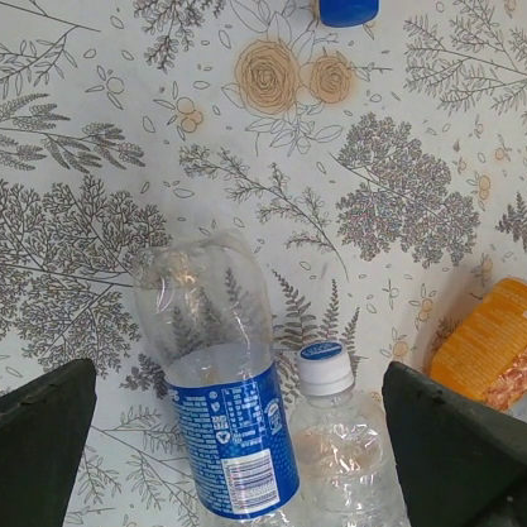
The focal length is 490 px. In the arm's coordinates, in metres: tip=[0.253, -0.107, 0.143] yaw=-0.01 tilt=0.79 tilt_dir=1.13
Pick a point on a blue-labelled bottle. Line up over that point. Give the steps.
Blue-labelled bottle: at (202, 297)
Where the gripper would land: (146, 307)
Error right in the picture ≈ 0.033 m
Error up in the picture ≈ 0.003 m
Picture right, in the arm's axes = (cos(yaw), sin(yaw)) = (cos(-0.01), sin(-0.01)) = (1.000, -0.010)
Picture up, in the arm's axes = (-sin(yaw), cos(yaw)) = (0.010, 1.000)
Move = error right * picture right + error up * picture up = 0.033 * (1.000, -0.010) + 0.003 * (0.010, 1.000) = (0.033, 0.003) m
New position = tip + move = (0.253, -0.107) + (0.033, 0.003) = (0.286, -0.104) m
Length of the move = sqrt(0.033^2 + 0.003^2) = 0.033 m
Lined up before the move (within 0.02 m)? 0.033 >= 0.02, so no
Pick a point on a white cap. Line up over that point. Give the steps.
White cap: at (322, 363)
Where the gripper would land: (146, 307)
Error right in the picture ≈ 0.089 m
Error up in the picture ≈ -0.030 m
Picture right, in the arm's axes = (cos(yaw), sin(yaw)) = (cos(-0.01), sin(-0.01)) = (1.000, -0.010)
Picture up, in the arm's axes = (-sin(yaw), cos(yaw)) = (0.010, 1.000)
Move = error right * picture right + error up * picture up = 0.089 * (1.000, -0.010) + (-0.030) * (0.010, 1.000) = (0.089, -0.031) m
New position = tip + move = (0.253, -0.107) + (0.089, -0.031) = (0.342, -0.138) m
Length of the move = sqrt(0.089^2 + (-0.031)^2) = 0.094 m
Lined up before the move (within 0.02 m)? 0.094 >= 0.02, so no
